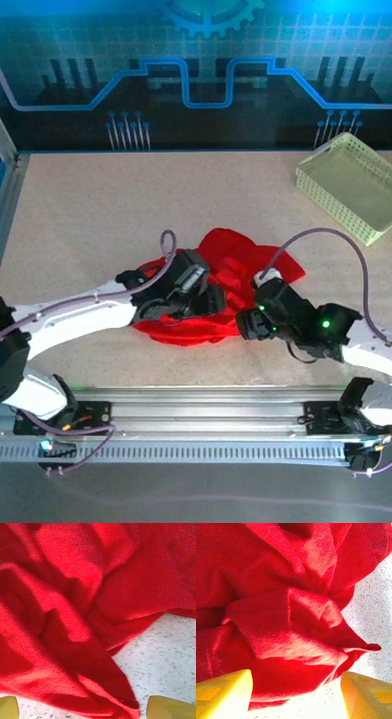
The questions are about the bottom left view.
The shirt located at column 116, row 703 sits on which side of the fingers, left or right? Right.
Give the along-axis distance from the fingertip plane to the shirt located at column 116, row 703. 4.9 centimetres.
